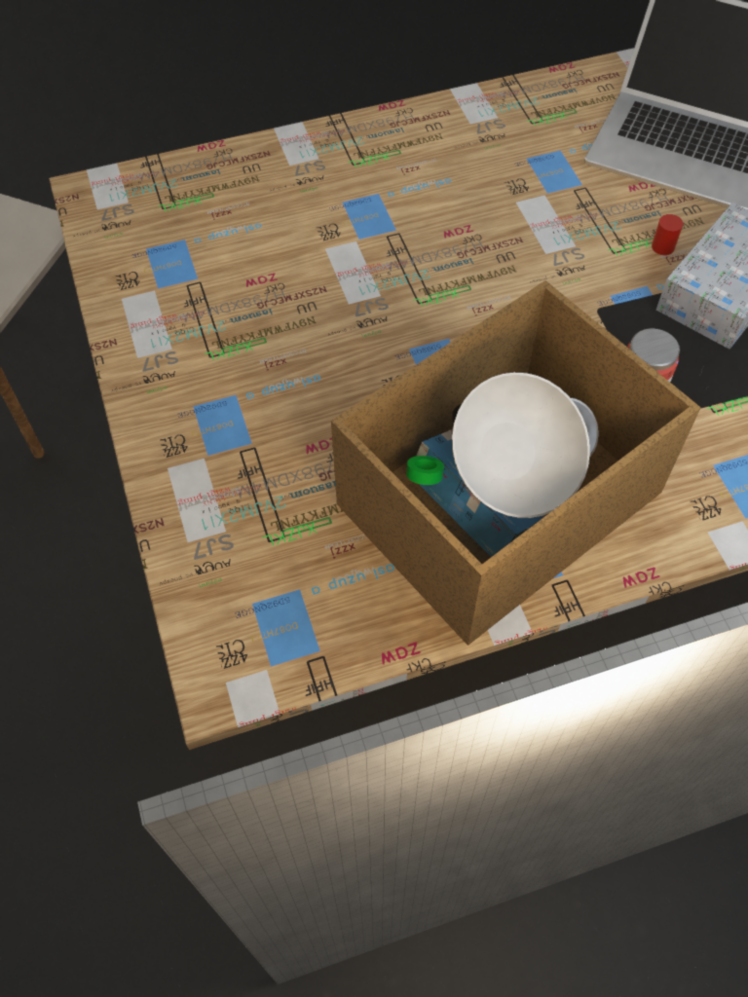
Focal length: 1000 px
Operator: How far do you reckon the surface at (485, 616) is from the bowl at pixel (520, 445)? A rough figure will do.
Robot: 24cm
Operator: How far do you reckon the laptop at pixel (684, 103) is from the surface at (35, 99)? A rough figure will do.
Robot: 226cm
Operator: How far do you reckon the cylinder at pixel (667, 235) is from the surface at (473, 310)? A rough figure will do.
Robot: 37cm
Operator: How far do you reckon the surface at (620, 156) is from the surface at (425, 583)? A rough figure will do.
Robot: 101cm
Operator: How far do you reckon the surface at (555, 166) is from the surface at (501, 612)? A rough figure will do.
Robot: 97cm
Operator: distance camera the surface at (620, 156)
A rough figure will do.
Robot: 192cm
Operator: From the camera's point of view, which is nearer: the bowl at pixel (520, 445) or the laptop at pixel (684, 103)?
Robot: the bowl
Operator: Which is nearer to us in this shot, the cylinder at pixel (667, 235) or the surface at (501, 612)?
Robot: the surface at (501, 612)
